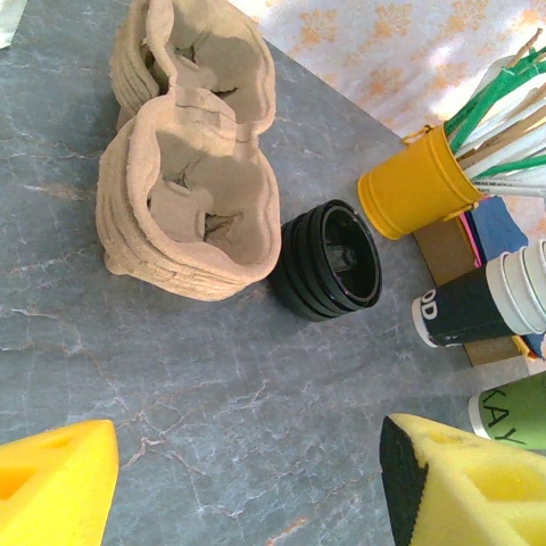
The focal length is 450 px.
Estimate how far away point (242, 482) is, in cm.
28.9
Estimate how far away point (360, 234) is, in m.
0.382
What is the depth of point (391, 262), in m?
0.530
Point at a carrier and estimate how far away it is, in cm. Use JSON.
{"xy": [190, 193], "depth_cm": 29.6}
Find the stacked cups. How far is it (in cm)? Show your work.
Pixel: (503, 298)
Endpoints: (495, 258), (513, 336)
Apparent size = √((513 − 495)² + (336 − 258)²) = 80 px
Actual size ≈ 7.9 cm
Distance from the camera = focal length × actual size / apparent size = 450 × 7.9 / 80 = 44.4 cm
